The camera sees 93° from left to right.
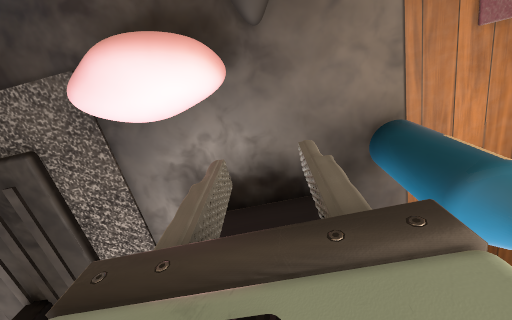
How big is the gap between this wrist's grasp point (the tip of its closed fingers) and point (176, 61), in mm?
121

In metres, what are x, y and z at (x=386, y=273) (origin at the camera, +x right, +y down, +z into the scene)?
(0.027, 0.024, 0.051)

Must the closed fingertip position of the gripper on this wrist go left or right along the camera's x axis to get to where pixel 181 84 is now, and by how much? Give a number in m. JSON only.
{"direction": "left", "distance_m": 0.073}

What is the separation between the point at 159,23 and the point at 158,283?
0.294 meters

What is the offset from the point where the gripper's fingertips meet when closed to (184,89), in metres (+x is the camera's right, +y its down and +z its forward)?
(-0.072, -0.068, 0.037)

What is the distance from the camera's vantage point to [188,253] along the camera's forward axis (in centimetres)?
7.4

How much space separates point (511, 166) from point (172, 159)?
336 mm

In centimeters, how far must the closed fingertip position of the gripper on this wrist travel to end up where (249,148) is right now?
14.3

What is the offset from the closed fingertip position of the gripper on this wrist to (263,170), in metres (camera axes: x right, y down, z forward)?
(0.004, 0.011, 0.152)

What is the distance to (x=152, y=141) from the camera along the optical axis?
32.7 cm

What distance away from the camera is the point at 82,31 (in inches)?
11.05

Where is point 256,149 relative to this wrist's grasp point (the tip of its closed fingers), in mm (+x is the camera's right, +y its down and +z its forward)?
(-5, -18, 141)

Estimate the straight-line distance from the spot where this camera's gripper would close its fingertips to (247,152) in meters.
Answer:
0.145

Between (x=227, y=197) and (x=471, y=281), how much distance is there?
13.8 centimetres

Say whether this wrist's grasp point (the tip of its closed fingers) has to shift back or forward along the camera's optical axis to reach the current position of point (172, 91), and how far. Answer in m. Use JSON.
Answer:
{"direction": "forward", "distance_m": 0.036}

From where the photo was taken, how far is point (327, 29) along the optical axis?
0.893ft

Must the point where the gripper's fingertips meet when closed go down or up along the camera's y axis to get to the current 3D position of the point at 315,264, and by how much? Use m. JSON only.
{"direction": "down", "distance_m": 0.021}

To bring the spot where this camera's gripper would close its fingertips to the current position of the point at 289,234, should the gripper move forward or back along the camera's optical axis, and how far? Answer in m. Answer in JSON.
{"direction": "back", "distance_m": 0.115}

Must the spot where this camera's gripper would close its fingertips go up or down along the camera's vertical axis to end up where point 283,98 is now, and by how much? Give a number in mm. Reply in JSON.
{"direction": "up", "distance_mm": 80}

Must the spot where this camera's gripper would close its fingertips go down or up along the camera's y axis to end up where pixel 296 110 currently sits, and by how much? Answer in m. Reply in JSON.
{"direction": "up", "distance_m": 0.066}
